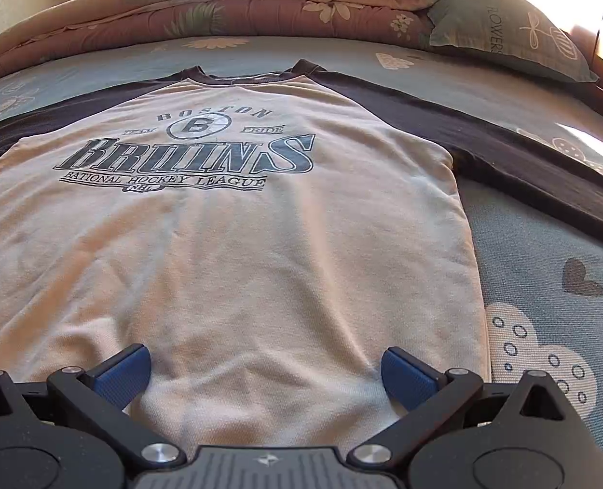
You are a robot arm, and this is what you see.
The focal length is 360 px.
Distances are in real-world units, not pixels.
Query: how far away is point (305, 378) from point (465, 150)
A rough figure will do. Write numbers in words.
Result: nine inches
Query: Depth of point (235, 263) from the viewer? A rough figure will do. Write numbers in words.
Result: seven inches
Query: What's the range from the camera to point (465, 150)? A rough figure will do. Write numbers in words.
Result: ten inches
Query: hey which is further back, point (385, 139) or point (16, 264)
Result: point (385, 139)
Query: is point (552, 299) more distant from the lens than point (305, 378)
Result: yes
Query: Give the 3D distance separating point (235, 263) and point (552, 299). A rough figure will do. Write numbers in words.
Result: seven inches
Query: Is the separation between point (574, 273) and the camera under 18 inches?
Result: yes
